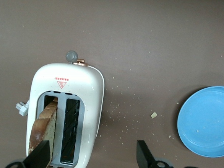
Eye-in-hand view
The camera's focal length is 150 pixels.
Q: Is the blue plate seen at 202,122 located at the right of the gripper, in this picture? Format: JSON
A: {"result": true}
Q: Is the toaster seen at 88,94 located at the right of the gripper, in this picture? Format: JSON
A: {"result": false}
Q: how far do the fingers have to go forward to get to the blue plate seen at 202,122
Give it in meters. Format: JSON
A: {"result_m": 0.248}
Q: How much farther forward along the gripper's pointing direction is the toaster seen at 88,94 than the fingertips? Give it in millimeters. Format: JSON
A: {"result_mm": 103}
